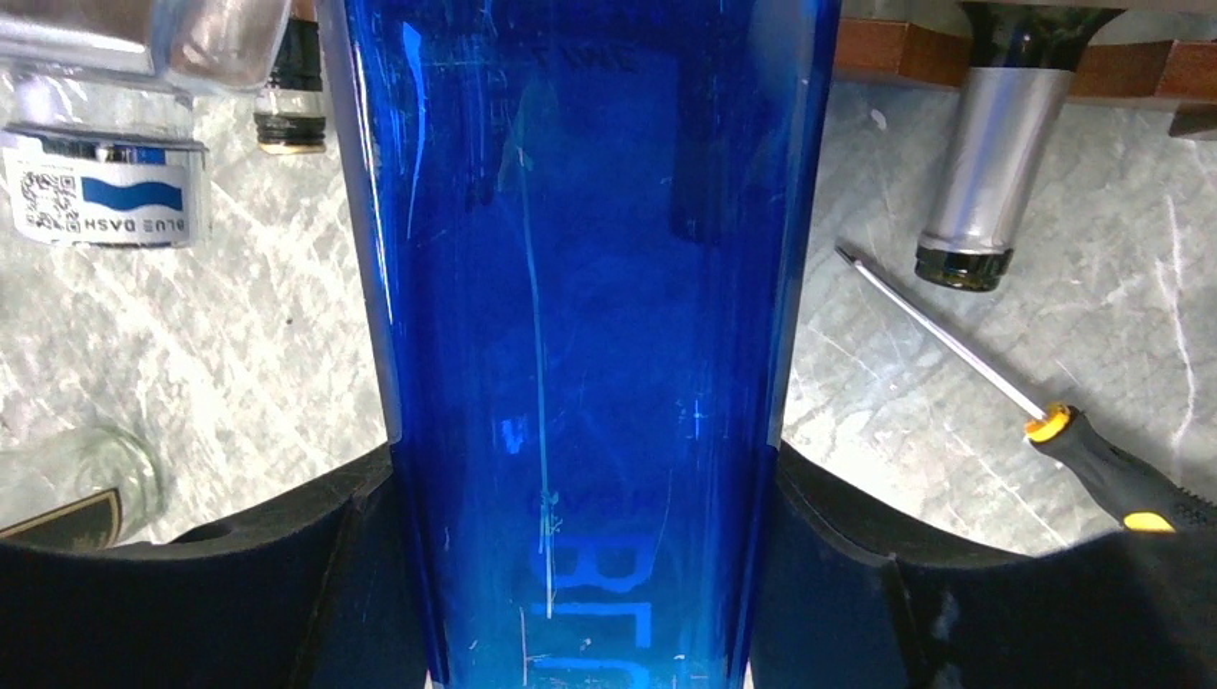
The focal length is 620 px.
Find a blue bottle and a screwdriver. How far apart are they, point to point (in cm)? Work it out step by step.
Blue bottle: pixel (580, 135), depth ≈ 7.7 cm
Screwdriver: pixel (1151, 505), depth ≈ 21.5 cm
Offset in the image plane ≈ 20.8 cm
Depth offset = 21.5 - 7.7 = 13.8 cm
Distance = √(offset in the image plane² + depth offset²) = √(20.8² + 13.8²) = 25.0 cm
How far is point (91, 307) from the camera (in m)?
0.400
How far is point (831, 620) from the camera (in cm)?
7.0
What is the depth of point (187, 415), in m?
0.394
